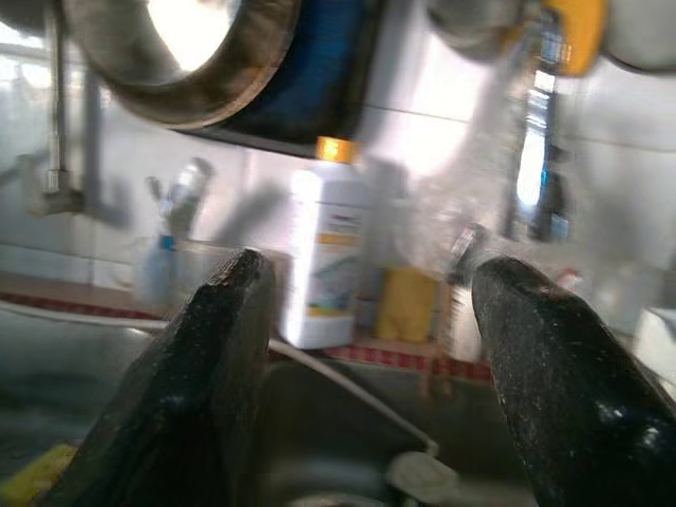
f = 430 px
Q1. Which one is closer up, pixel (654, 340) or pixel (154, 162)?
A1. pixel (654, 340)

Q2. What distance is pixel (142, 144) from the camera at? Round it.
A2. about 52 cm

Q3. For this image, determine the depth of pixel (262, 42). Round it.
A3. about 43 cm

Q4. Camera distance of pixel (199, 191)? Round it.
A4. about 46 cm

Q5. depth from camera for pixel (370, 204)
Round it.
A5. about 46 cm

Q6. Next, the distance between pixel (154, 162) and pixel (370, 204). Round it.
A6. about 28 cm

Q7. Distance, pixel (452, 134) to pixel (654, 340)? Round it.
A7. about 31 cm

